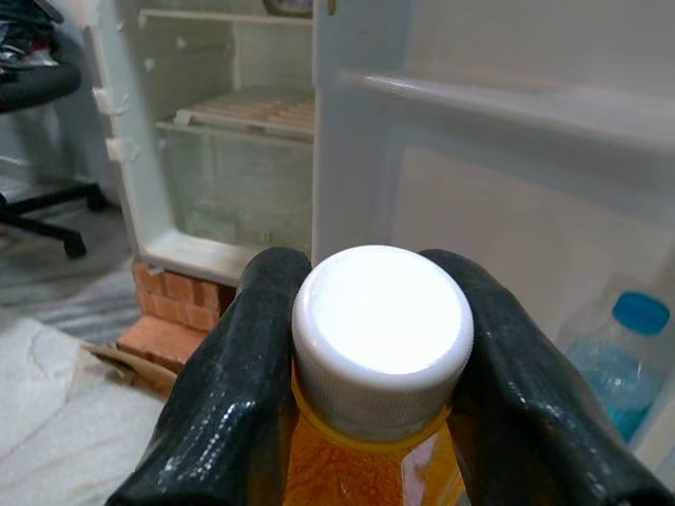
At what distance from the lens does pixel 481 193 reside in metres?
0.378

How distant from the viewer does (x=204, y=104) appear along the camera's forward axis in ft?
2.528

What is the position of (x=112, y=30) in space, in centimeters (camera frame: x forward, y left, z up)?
(62.1, 32.7, 31.7)

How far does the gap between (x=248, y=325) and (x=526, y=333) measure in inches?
1.63

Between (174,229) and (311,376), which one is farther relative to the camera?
(174,229)

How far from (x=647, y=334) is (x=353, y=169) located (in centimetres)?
27.8

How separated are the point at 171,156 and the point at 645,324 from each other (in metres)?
0.735

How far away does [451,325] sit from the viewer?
65mm

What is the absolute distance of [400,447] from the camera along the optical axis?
0.069m

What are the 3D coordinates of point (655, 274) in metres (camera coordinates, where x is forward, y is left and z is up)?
(0.291, -0.217, -0.019)

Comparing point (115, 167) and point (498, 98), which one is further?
point (115, 167)

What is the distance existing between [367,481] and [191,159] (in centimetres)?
74.3

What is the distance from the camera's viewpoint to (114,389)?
830 millimetres

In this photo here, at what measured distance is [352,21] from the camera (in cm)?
36.7

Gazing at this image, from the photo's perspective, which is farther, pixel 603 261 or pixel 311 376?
pixel 603 261

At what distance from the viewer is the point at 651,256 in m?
0.292

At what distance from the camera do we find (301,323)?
0.064m
